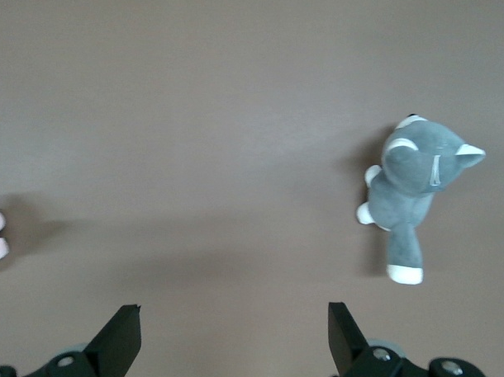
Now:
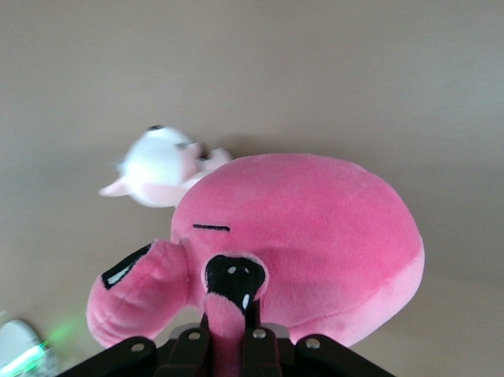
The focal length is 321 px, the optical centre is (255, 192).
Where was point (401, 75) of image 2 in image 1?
[132, 136]
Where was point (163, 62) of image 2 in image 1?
out of view
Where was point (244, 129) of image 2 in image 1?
[15, 188]
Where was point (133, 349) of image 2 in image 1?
on the gripper
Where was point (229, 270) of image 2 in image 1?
moved
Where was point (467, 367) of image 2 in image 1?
[228, 348]
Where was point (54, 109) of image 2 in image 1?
out of view
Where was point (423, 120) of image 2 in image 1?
[153, 166]
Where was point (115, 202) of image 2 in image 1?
out of view
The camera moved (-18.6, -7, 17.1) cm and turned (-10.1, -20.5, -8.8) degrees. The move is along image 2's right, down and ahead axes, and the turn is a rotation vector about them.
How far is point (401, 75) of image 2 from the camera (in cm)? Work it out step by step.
Same point in image 1: (132, 136)
Lens distortion: small
Corrected for the turn = (132, 136) rotated by (10.1, 20.5, 8.8) degrees = (263, 71)
Disparity in x = 263 - 401 = -138 px
Pixels from centre = 263 - 255 = 8 px
Depth = (focal length * move right - pixels from centre * move ahead) / disparity = (321 * (-18.6) - 8 * 17.1) / (-138) = (-5970.6 - 136.8) / (-138) = -6107.4 / (-138) = 44.3 cm
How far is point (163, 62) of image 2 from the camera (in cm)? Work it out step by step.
Same point in image 1: out of view, so can't triangulate
Estimated depth: about 55.9 cm
